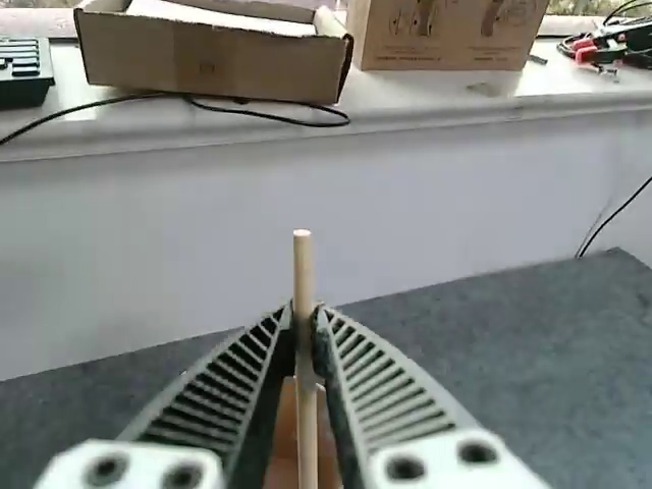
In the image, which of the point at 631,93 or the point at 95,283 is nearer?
the point at 95,283

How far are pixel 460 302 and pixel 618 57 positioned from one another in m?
0.35

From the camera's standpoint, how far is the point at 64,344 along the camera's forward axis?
0.45 meters

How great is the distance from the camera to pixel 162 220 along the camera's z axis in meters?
0.41

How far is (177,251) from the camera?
0.44 m

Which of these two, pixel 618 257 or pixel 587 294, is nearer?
pixel 587 294

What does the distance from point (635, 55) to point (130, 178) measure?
0.60 m

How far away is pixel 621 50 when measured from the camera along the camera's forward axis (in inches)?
21.45

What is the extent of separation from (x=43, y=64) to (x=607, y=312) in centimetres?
65.2

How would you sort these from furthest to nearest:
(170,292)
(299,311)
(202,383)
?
(170,292), (299,311), (202,383)

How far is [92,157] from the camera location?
35.9 centimetres

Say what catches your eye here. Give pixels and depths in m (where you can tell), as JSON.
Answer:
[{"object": "cardboard box", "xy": [209, 52], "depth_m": 0.336}, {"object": "single chopstick", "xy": [303, 267], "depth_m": 0.132}, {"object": "black cable", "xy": [255, 113]}]

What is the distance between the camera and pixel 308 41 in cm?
34.1

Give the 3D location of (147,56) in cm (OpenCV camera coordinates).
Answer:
(-12.6, -13.3, 33.0)

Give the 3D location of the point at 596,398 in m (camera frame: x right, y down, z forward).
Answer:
(0.284, 0.163, 0.483)

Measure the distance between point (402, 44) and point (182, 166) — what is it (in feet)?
0.80

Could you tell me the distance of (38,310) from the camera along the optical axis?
0.42 meters

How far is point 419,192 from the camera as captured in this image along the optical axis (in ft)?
1.64
